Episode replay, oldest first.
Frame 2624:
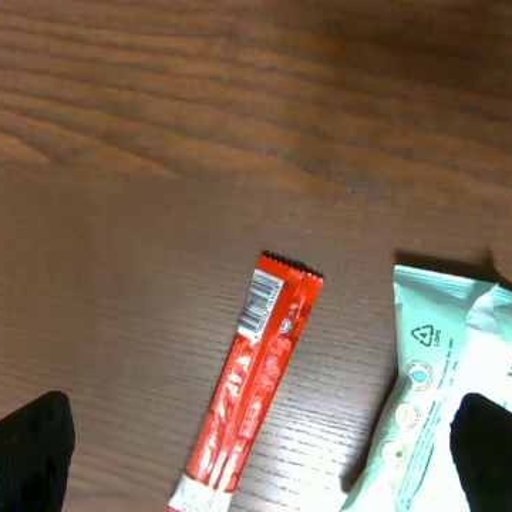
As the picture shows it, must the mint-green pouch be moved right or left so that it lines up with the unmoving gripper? left
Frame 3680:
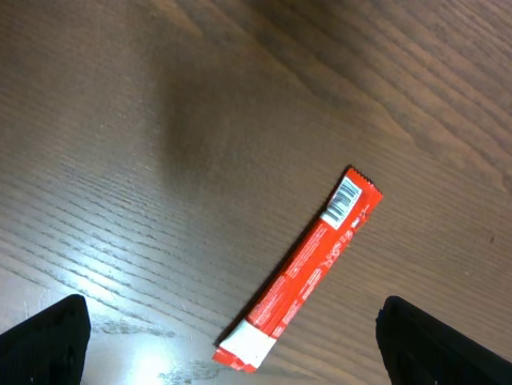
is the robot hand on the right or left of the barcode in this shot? left
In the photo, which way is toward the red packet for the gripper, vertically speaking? down
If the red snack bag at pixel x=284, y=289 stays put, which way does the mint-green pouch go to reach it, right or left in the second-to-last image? left
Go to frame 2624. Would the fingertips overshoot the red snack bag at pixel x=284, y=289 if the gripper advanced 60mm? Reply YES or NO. NO
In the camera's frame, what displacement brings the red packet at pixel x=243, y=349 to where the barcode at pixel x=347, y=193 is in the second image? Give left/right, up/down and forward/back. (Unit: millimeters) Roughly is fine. right 70mm / up 104mm / forward 0mm
